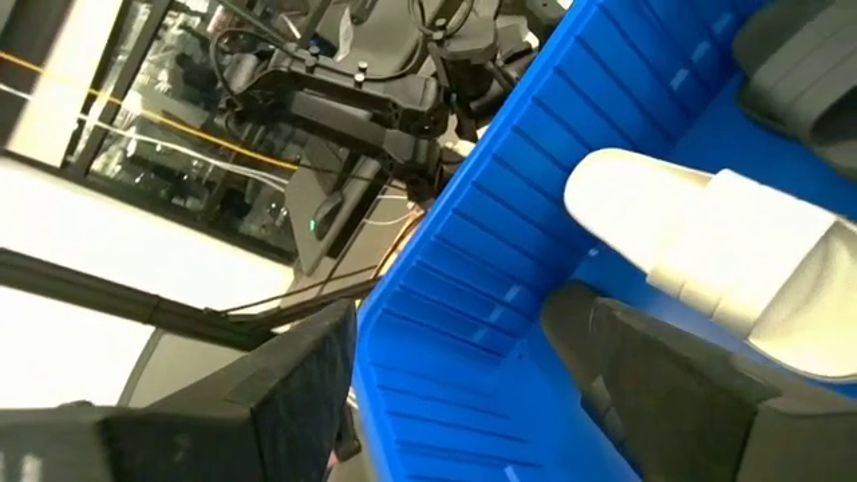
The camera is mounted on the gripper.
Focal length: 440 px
- Cropping away the half of the image with the black slide at (796, 40), which half would be kept, right or left?
= left
- I want to add a text label beside the white slide at (739, 248) on its side away from the gripper. Should it go to the left or right of the white slide at (739, 248)?
= right
